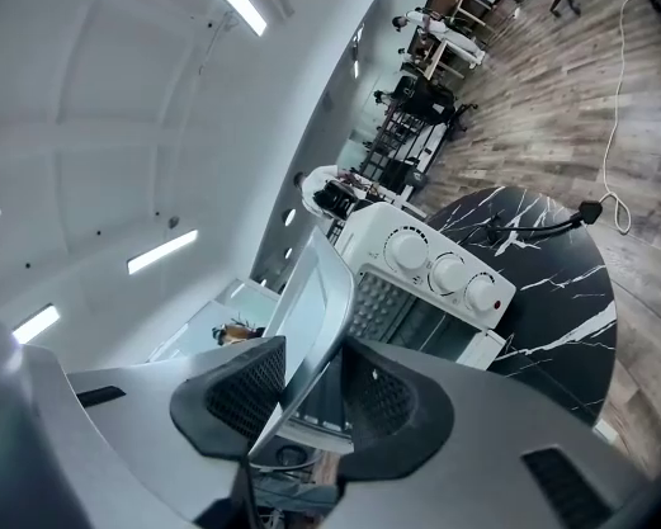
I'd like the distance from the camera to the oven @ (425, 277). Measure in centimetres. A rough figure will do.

21

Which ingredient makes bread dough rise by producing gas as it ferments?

Yeast

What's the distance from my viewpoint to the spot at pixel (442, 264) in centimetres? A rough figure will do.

21

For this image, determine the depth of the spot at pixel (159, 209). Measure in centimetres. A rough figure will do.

241

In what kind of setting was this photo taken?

It was taken in a large indoor room with white walls, strip lights and a wood-look floor.

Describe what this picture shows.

A gripper holds a shiny metal tray in front of a small white oven with three knobs on a round black marbled table, with people working in the background.

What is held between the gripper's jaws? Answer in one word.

Tray

